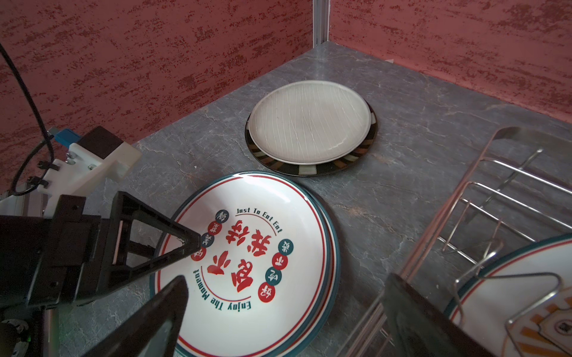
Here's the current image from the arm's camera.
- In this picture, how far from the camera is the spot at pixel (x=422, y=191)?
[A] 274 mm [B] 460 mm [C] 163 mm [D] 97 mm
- [A]
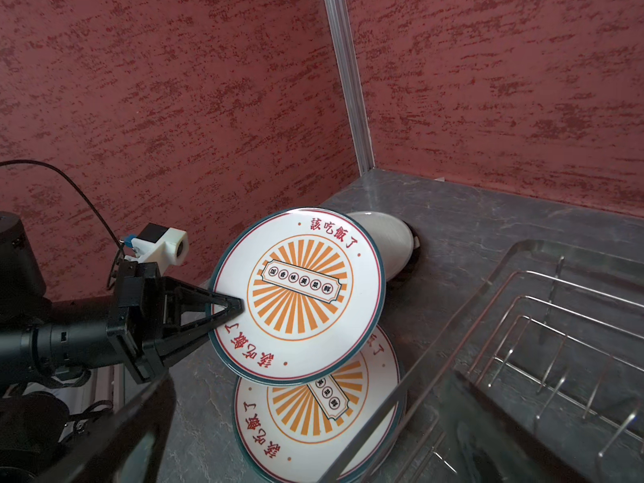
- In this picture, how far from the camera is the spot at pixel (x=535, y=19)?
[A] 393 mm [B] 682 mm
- [A]
